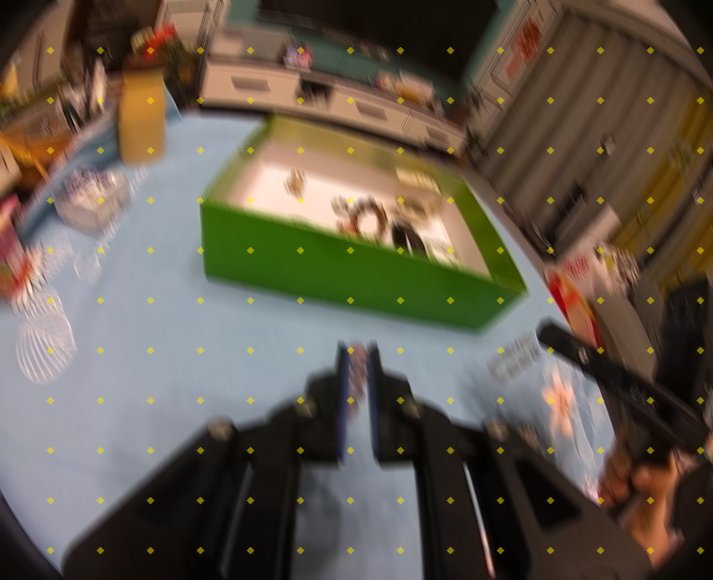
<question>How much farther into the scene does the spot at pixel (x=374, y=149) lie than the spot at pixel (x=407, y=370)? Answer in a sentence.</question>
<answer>From the camera, the spot at pixel (x=374, y=149) is more distant than the spot at pixel (x=407, y=370) by 10.6 centimeters.</answer>
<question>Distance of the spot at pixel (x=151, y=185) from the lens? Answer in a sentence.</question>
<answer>Seen from the camera, the spot at pixel (x=151, y=185) lies at a depth of 22.9 centimeters.</answer>
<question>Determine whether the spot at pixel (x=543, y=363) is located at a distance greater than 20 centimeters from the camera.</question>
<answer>yes</answer>
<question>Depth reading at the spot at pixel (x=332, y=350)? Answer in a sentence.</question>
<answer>Looking through the camera, the spot at pixel (x=332, y=350) is about 19.7 centimeters away.</answer>
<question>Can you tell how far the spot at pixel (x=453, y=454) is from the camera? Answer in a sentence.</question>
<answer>Along the camera's viewing axis, the spot at pixel (x=453, y=454) is 5.6 centimeters out.</answer>
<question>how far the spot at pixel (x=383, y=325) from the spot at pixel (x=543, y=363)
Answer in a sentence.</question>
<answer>The distance of the spot at pixel (x=383, y=325) from the spot at pixel (x=543, y=363) is about 23.3 centimeters.</answer>
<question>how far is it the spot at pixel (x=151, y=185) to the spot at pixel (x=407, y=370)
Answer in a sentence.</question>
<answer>The actual distance between the spot at pixel (x=151, y=185) and the spot at pixel (x=407, y=370) is close to 32.4 centimeters.</answer>
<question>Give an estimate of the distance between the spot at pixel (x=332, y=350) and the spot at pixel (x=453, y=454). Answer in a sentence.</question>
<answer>The 3D distance between the spot at pixel (x=332, y=350) and the spot at pixel (x=453, y=454) comes to 14.7 centimeters.</answer>
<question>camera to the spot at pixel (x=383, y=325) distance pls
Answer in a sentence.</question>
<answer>The z-distance from the camera to the spot at pixel (x=383, y=325) is 22.9 centimeters.</answer>
